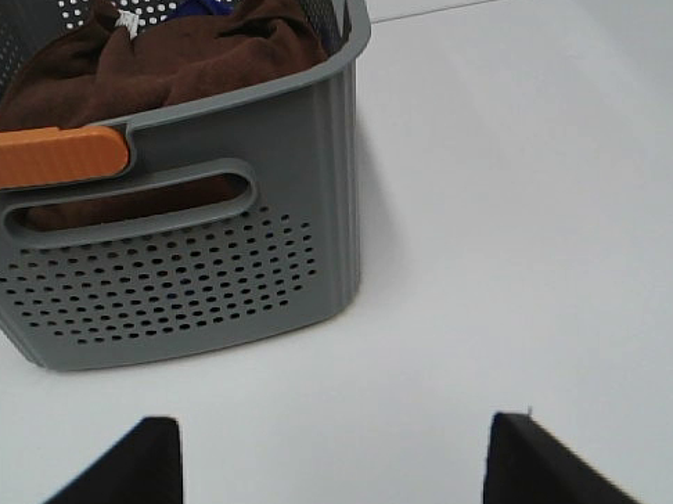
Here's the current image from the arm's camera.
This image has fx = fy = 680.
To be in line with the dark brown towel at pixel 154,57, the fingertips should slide 4.8 in to the left.
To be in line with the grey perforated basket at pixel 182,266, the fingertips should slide 3.1 in to the left.
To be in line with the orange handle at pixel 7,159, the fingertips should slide 5.3 in to the left.
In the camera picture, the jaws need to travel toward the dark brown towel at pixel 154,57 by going up.
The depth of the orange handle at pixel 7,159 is 11.6 in.
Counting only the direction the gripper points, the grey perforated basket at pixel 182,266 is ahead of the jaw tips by 10.1 in.
